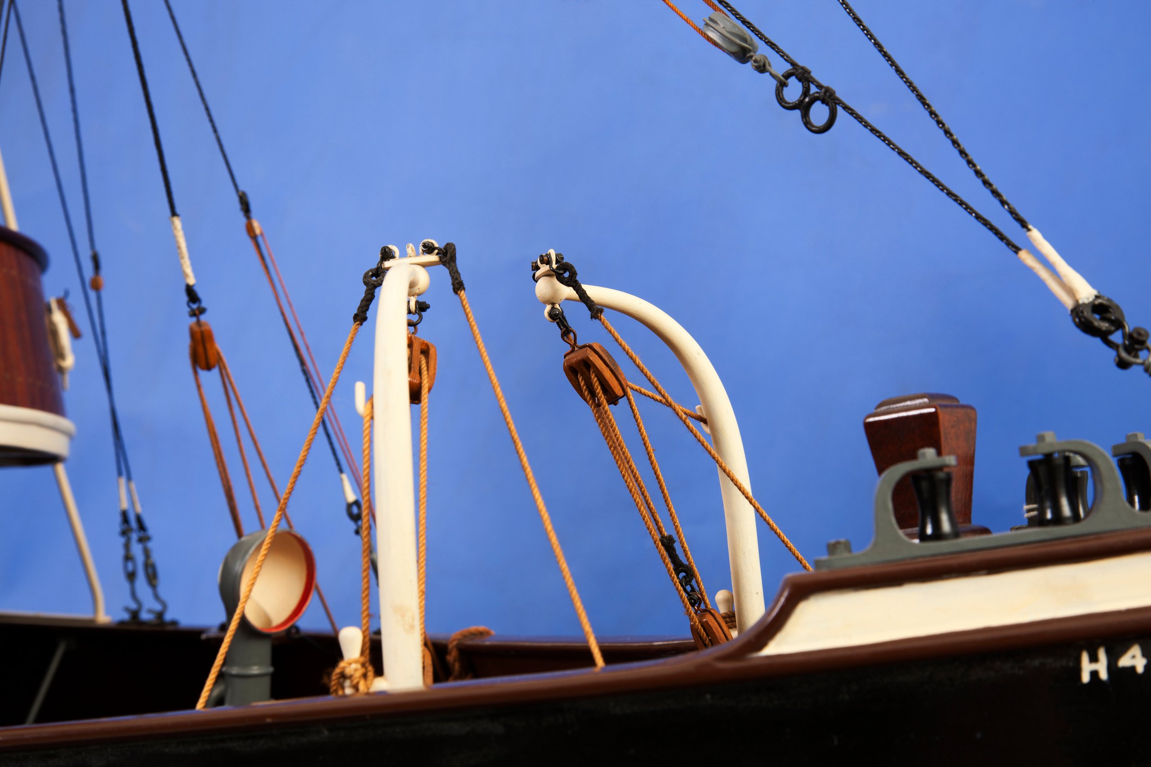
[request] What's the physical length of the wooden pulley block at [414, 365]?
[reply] ~0.010 m
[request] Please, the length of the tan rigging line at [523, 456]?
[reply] ~0.070 m
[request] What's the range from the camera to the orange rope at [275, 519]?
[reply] ~0.238 m
